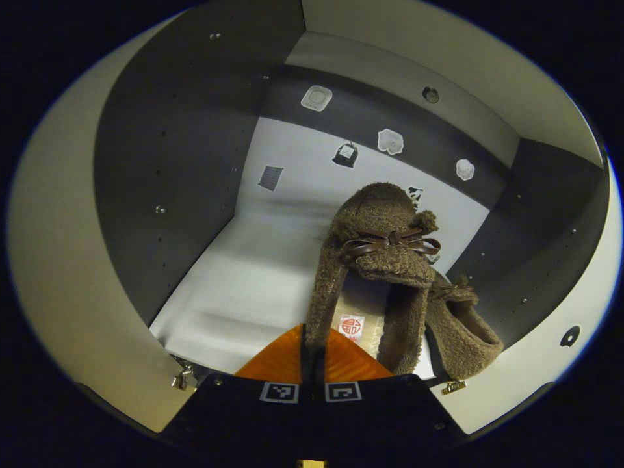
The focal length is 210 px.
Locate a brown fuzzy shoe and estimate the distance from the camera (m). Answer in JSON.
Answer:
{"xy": [381, 253], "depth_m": 0.121}

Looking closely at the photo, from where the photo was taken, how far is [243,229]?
33.4cm

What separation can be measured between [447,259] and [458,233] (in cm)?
8.3

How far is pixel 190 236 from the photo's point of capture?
0.649 feet

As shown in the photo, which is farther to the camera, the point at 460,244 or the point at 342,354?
the point at 460,244

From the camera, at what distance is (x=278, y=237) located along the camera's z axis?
1.147ft

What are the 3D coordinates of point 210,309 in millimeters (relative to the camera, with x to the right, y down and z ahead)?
(-106, 88, 184)

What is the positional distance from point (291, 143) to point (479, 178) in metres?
0.365

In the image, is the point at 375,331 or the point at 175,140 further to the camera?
the point at 375,331

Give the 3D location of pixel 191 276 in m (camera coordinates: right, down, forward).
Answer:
(-0.140, 0.055, 0.207)

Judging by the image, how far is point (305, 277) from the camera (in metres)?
0.285

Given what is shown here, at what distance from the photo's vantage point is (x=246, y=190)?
1.097 ft

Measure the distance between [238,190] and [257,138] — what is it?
0.104 metres

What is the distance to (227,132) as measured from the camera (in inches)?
7.64

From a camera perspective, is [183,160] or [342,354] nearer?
[342,354]

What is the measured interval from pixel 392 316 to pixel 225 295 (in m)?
0.176

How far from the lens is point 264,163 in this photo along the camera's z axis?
310 mm

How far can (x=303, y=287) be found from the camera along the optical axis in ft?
0.875
